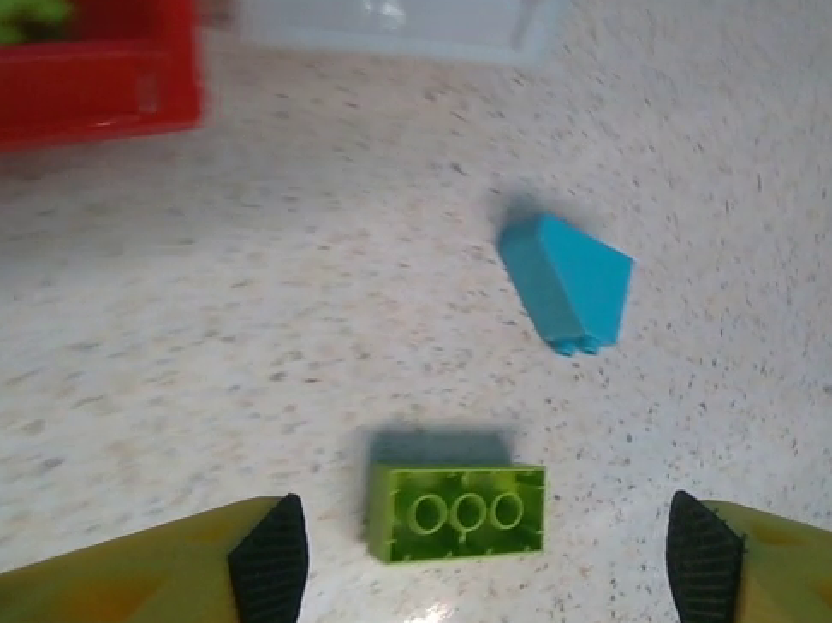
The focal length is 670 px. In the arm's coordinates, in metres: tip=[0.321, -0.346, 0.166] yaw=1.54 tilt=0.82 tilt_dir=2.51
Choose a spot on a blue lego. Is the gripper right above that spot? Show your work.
Blue lego: at (569, 284)
Going straight down, the gripper lands at: (253, 458)
Gap right in the image ≈ 0.107 m
Gap up in the image ≈ 0.064 m
Image right, in the arm's axes = (cos(yaw), sin(yaw)) = (cos(1.54), sin(1.54)) = (0.031, 1.000)
Image up, in the arm's axes = (-sin(yaw), cos(yaw)) = (-1.000, 0.031)
Move = gap right · image right + gap up · image up = 0.107 · (0.031, 1.000) + 0.064 · (-1.000, 0.031) = (-0.061, 0.109) m
Target = tip + move = (0.321, -0.346) + (-0.061, 0.109) = (0.260, -0.237) m
Distance to move = √((-0.061)² + 0.109²) = 0.125 m
Lined up (within 0.02 m)? 0.125 ≥ 0.02, so no
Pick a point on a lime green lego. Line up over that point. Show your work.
Lime green lego: at (457, 514)
Going straight down, the gripper lands at: (253, 458)
Gap right in the image ≈ 0.071 m
Gap up in the image ≈ -0.021 m
Image right, in the arm's axes = (cos(yaw), sin(yaw)) = (cos(1.54), sin(1.54)) = (0.031, 1.000)
Image up, in the arm's axes = (-sin(yaw), cos(yaw)) = (-1.000, 0.031)
Move = gap right · image right + gap up · image up = 0.071 · (0.031, 1.000) + (-0.021) · (-1.000, 0.031) = (0.023, 0.070) m
Target = tip + move = (0.321, -0.346) + (0.023, 0.070) = (0.344, -0.276) m
Distance to move = √(0.023² + 0.070²) = 0.074 m
Lined up to begin with (within 0.02 m)? 0.074 ≥ 0.02, so no
